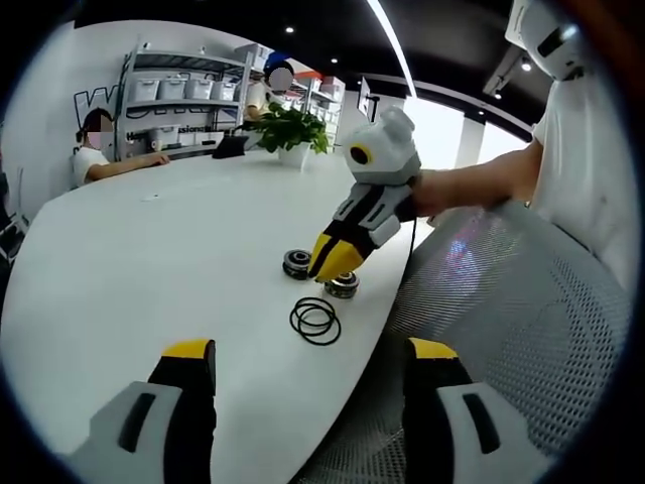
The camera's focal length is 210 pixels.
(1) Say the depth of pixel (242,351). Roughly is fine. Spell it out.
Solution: seventeen centimetres
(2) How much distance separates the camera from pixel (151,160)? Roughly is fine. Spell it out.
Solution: seventy-six centimetres
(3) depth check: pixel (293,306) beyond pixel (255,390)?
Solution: yes
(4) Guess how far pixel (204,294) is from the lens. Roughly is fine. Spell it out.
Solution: twenty-one centimetres
